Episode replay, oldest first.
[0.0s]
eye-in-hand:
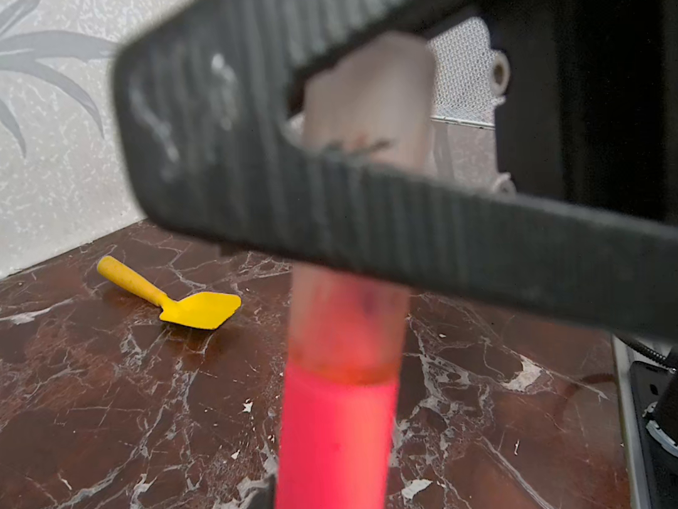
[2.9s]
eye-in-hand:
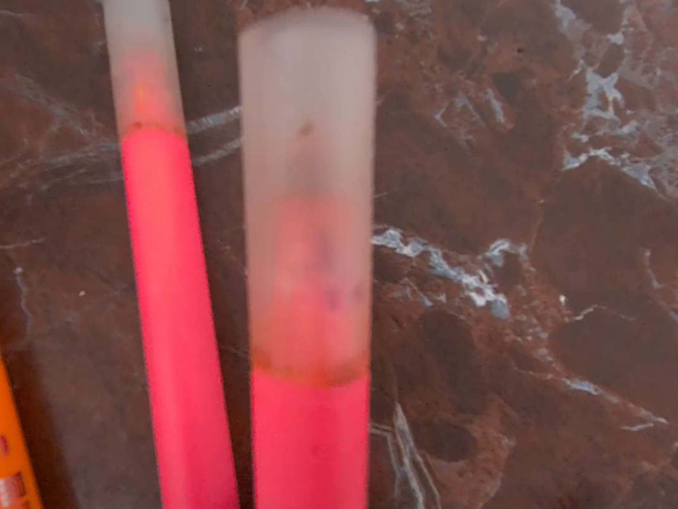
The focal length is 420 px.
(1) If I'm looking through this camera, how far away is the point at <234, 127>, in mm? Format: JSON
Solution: {"value_mm": 109}
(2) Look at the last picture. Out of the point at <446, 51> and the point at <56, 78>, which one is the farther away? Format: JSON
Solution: {"value": "point at <446, 51>"}
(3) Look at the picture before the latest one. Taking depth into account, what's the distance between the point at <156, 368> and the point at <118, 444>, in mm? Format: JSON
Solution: {"value_mm": 87}
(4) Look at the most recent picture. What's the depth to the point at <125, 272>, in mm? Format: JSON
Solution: {"value_mm": 98}
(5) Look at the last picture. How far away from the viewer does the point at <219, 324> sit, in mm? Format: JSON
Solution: {"value_mm": 100}
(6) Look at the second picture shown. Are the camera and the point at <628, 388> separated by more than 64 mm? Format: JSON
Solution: {"value": true}
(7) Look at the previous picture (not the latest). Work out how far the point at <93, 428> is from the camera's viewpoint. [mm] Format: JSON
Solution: {"value_mm": 341}
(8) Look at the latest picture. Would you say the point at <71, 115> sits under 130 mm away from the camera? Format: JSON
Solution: {"value": true}
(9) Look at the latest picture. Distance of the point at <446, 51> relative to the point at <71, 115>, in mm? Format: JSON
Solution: {"value_mm": 102}
